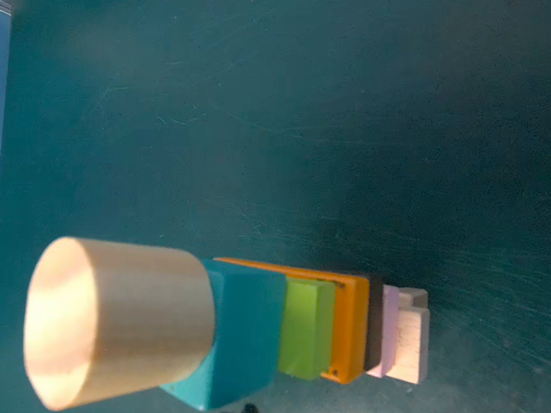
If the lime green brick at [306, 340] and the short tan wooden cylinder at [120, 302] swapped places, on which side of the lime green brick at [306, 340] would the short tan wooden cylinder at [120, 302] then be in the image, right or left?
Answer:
Right
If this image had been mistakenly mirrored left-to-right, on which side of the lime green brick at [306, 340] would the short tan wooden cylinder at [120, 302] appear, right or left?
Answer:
Right
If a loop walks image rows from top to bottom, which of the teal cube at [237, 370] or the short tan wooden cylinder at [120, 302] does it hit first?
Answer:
The short tan wooden cylinder
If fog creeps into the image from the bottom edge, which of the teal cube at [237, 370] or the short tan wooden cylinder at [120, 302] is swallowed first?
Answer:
The teal cube
